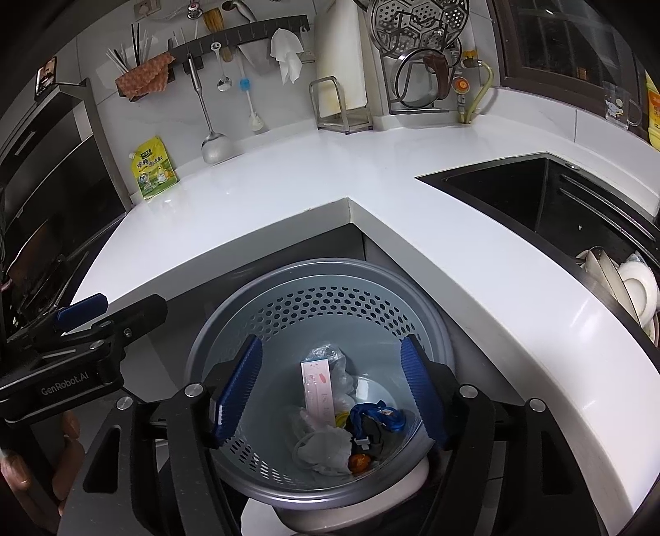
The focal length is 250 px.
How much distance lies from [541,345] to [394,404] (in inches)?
12.60

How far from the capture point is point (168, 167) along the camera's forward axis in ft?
1.975

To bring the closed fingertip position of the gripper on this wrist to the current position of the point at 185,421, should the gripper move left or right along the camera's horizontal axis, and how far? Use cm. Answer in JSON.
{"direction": "left", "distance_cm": 4.4}

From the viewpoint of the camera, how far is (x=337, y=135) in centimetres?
58.6

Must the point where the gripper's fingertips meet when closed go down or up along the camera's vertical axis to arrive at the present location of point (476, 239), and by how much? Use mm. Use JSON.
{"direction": "up", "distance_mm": 72}

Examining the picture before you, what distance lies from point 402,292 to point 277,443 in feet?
0.962

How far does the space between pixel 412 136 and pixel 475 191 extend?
0.853 ft

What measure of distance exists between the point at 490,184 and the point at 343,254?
10.24 inches

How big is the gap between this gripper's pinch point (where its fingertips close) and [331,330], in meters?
0.247

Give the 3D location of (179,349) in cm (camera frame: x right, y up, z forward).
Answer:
(-22.6, -10.2, 31.9)

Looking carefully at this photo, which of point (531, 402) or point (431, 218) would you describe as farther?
point (431, 218)

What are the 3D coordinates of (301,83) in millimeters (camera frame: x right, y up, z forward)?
(-95, 627, 620)

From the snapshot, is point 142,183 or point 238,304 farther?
point 142,183

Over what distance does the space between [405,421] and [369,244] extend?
266mm

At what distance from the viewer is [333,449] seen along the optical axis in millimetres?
307

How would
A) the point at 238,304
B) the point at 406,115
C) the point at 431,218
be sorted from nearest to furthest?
the point at 431,218, the point at 238,304, the point at 406,115

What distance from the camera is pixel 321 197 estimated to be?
0.293 metres

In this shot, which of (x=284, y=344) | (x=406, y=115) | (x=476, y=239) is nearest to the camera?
(x=476, y=239)

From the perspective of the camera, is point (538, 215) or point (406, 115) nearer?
point (538, 215)

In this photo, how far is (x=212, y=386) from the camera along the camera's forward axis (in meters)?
0.077

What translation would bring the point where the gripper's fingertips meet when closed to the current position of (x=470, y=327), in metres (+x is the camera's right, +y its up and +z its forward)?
(0.098, 0.004, 0.031)

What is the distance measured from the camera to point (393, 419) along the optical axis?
0.326 metres

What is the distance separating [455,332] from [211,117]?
0.815m

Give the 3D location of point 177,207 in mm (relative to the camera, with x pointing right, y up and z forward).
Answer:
(-306, 148, 423)

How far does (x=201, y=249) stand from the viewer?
10.30 inches

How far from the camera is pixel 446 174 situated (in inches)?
11.68

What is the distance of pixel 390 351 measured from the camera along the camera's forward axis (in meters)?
0.338
